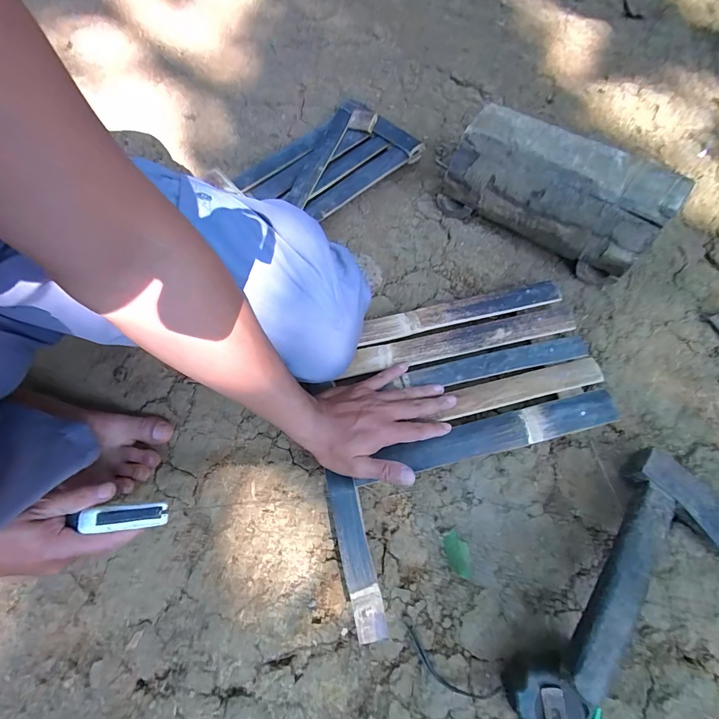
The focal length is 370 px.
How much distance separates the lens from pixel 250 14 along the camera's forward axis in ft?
2.991

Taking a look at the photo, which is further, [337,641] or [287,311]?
[337,641]

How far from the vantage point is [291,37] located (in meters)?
0.823

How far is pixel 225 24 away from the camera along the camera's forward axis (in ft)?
2.905

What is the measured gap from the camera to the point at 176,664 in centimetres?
39.0

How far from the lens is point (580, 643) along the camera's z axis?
332 mm

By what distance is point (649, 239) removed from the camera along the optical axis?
453 millimetres

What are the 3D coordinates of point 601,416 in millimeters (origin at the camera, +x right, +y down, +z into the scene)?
(287, 67, 441)

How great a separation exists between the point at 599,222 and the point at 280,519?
540 mm

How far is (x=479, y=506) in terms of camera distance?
0.435 metres

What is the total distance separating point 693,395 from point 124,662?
737mm

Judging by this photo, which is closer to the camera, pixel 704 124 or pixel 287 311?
pixel 287 311

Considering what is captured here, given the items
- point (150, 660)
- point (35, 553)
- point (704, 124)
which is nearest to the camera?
point (35, 553)

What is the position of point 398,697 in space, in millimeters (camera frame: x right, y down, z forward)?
(39, 343, 379)

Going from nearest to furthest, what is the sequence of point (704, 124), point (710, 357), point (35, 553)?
point (35, 553) → point (710, 357) → point (704, 124)

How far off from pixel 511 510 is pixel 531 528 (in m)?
0.026

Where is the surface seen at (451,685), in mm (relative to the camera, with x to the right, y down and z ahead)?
(91, 323, 369)

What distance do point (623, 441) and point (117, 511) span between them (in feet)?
1.840

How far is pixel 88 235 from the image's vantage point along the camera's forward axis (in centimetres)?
19.0

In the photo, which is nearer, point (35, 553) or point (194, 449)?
point (35, 553)

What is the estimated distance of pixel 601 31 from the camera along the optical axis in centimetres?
75.6

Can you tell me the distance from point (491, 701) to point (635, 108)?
914mm

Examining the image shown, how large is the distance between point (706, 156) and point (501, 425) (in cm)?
61.1
